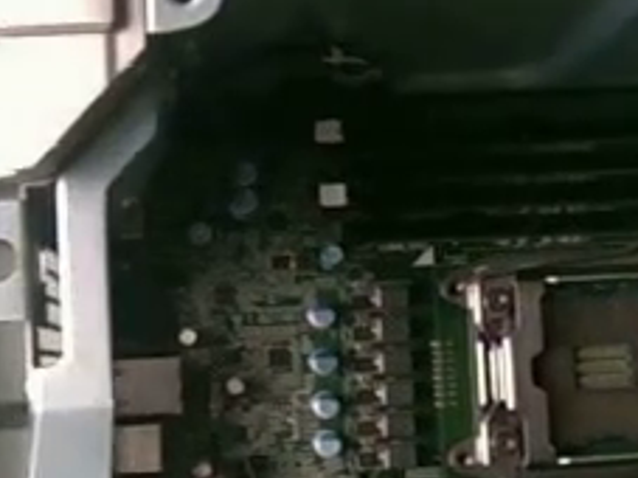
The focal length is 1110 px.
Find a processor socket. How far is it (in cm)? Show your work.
Position in the image: (600, 358)
Edges: (587, 264), (604, 463)
Size in the image = sqrt((604 - 587)^2 + (463 - 264)^2) = 200 px
Physical size ≈ 6.5 cm
Depth = focal length * physical size / size in the image = 1110 * 6.5 / 200 = 36.1 cm
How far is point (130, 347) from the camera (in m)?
0.355
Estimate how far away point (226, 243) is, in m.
0.362
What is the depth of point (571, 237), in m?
0.365
